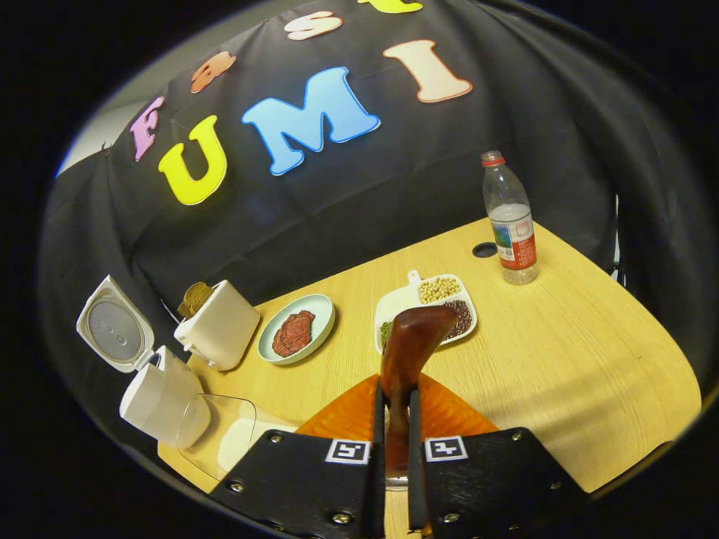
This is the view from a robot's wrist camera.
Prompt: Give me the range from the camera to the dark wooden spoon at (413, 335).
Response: It's about 9 cm away.

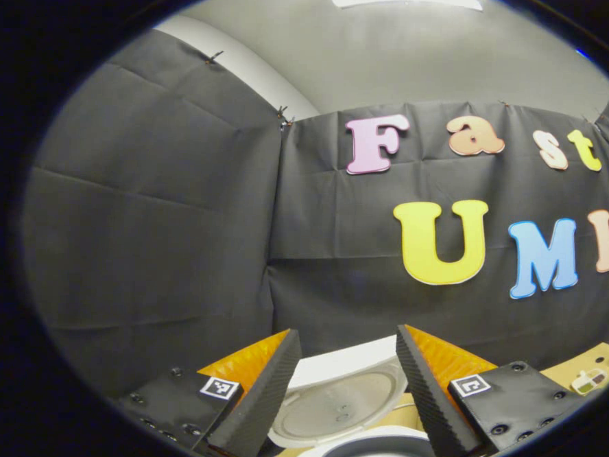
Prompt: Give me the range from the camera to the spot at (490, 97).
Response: It's about 144 cm away.

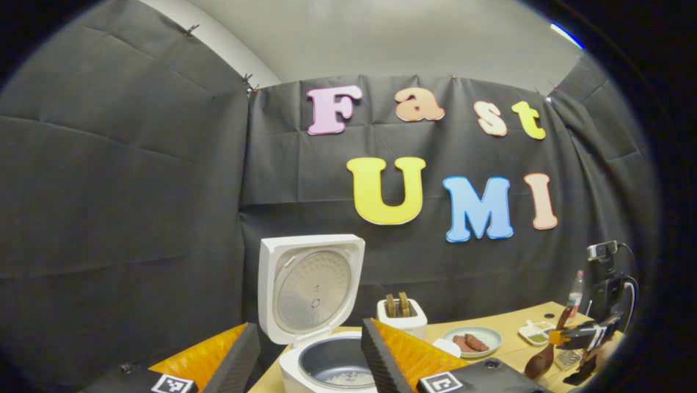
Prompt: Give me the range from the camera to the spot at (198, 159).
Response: It's about 84 cm away.

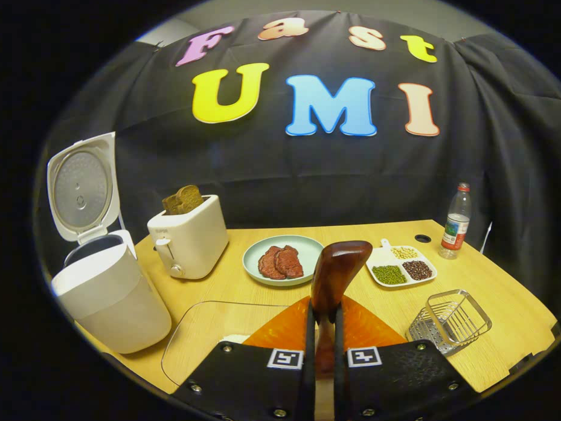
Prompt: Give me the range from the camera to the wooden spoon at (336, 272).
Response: It's about 9 cm away.

